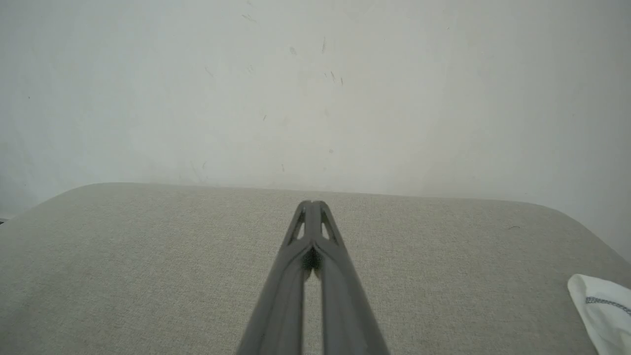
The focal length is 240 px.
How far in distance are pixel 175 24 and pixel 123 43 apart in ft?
0.508

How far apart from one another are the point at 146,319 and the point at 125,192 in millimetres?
383

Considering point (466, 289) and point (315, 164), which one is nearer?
point (466, 289)

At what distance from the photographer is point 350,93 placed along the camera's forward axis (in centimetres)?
49.9

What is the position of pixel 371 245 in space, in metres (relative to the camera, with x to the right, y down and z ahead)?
(0.074, 0.089, 0.317)

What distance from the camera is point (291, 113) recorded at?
54.6 cm

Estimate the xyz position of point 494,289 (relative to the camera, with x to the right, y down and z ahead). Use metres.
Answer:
(0.191, 0.120, 0.251)

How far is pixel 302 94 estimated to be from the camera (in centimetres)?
51.9

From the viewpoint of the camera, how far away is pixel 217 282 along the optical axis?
0.268m

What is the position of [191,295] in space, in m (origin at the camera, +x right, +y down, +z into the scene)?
(-0.131, 0.126, 0.255)

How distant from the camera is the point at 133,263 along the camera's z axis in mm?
300

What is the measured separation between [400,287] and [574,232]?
0.318 meters

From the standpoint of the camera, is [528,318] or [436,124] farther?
[436,124]

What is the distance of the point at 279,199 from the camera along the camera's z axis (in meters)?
0.450

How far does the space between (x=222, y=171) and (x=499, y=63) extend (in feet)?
2.164

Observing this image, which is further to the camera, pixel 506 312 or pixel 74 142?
pixel 74 142

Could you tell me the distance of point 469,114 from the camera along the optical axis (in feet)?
1.550

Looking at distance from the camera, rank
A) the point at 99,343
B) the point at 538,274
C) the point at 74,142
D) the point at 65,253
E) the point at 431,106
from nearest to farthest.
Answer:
the point at 99,343
the point at 538,274
the point at 65,253
the point at 431,106
the point at 74,142

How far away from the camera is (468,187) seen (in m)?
0.543

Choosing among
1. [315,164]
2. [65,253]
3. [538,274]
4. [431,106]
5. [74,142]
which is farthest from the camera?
[74,142]

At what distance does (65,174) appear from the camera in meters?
0.812

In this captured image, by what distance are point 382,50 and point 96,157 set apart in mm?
885

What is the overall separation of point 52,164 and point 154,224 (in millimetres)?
792
